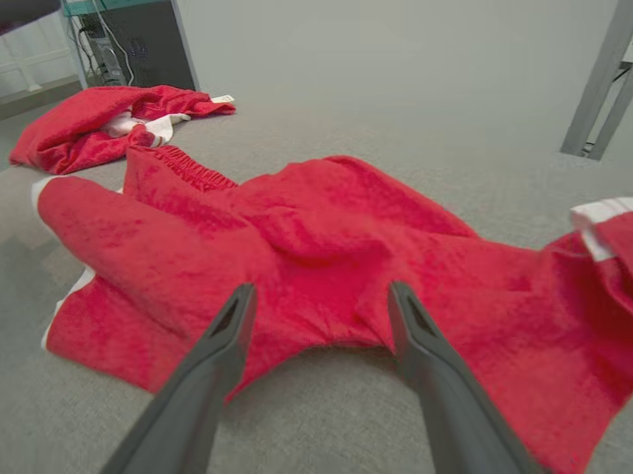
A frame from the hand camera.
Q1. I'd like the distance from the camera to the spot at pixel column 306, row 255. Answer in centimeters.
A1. It's about 16.9 centimeters away.

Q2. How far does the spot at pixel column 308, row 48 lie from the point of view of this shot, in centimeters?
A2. The spot at pixel column 308, row 48 sits about 75.3 centimeters away.

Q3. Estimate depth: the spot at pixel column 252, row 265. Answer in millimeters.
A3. Around 164 millimeters.

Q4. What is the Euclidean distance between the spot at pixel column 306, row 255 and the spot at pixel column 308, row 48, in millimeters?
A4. Looks like 726 millimeters.

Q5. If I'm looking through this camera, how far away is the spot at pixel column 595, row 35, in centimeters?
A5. Depth: 47.8 centimeters.

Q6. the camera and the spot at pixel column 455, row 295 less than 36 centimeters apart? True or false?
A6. True.

